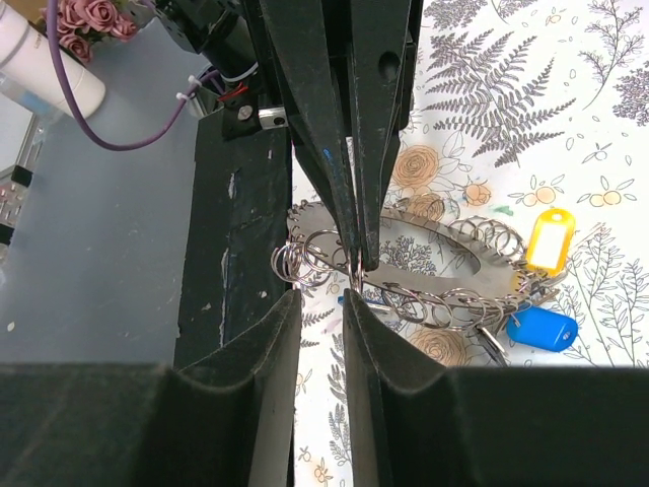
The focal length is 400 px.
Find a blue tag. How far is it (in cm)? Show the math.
Location: (542, 329)
Edges: (536, 347), (547, 311)
Span in the image = √((547 - 536)² + (347 - 311)²) = 38 px
True span ≈ 2.1 cm
Depth = focal length · true span / span in the image = 400 · 2.1 / 38 = 22.1 cm
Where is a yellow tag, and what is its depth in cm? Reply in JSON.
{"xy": [553, 232], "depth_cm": 25.1}
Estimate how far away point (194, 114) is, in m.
0.497
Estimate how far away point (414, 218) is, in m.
0.301
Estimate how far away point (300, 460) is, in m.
0.272
